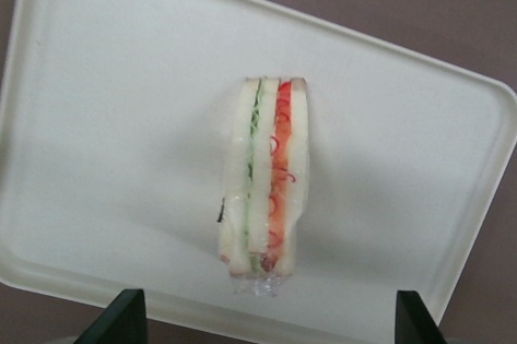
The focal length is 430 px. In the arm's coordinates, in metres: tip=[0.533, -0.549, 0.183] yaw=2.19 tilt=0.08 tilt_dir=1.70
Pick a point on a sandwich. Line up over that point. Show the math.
Sandwich: at (267, 181)
Going straight down, the gripper lands at: (273, 219)
Gap right in the picture ~ -0.003 m
Gap up in the picture ~ 0.018 m
Picture right, in the arm's axes = (cos(yaw), sin(yaw)) = (cos(2.19), sin(2.19)) = (-0.580, 0.814)
Picture up, in the arm's axes = (-sin(yaw), cos(yaw)) = (-0.814, -0.580)
Move = gap right * picture right + gap up * picture up = -0.003 * (-0.580, 0.814) + 0.018 * (-0.814, -0.580) = (-0.013, -0.013) m
Target = tip + move = (0.533, -0.549) + (-0.013, -0.013) = (0.520, -0.562) m
Distance to move = sqrt((-0.013)**2 + (-0.013)**2) = 0.018 m
Lined up before the move (within 0.02 m)? 0.018 < 0.02, so yes
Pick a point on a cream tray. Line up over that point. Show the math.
Cream tray: at (107, 102)
Going straight down, the gripper lands at: (273, 219)
Gap right in the picture ~ -0.121 m
Gap up in the picture ~ 0.066 m
Picture right, in the arm's axes = (cos(yaw), sin(yaw)) = (cos(2.19), sin(2.19)) = (-0.580, 0.814)
Picture up, in the arm's axes = (-sin(yaw), cos(yaw)) = (-0.814, -0.580)
Move = gap right * picture right + gap up * picture up = -0.121 * (-0.580, 0.814) + 0.066 * (-0.814, -0.580) = (0.016, -0.137) m
Target = tip + move = (0.533, -0.549) + (0.016, -0.137) = (0.549, -0.686) m
Distance to move = sqrt(0.016**2 + (-0.137)**2) = 0.138 m
Lined up before the move (within 0.02 m)? 0.138 >= 0.02, so no
